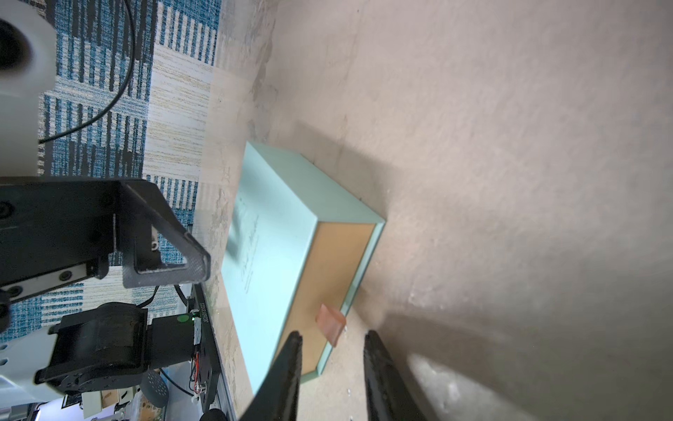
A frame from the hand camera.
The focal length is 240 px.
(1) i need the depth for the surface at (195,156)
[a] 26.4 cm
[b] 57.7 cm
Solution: b
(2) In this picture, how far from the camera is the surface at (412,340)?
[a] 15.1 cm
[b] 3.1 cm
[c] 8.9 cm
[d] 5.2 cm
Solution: c
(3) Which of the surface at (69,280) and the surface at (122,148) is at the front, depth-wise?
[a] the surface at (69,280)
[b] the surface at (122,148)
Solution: a
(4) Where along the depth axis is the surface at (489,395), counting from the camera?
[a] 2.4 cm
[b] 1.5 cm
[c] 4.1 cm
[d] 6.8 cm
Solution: d
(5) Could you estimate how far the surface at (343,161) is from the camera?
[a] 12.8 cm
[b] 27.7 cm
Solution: a
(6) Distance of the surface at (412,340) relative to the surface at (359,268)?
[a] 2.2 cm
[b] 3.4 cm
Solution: b
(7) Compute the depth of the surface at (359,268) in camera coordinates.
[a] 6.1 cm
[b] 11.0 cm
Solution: b
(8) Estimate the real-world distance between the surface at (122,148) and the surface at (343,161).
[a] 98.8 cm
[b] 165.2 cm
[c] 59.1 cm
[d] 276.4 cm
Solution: c
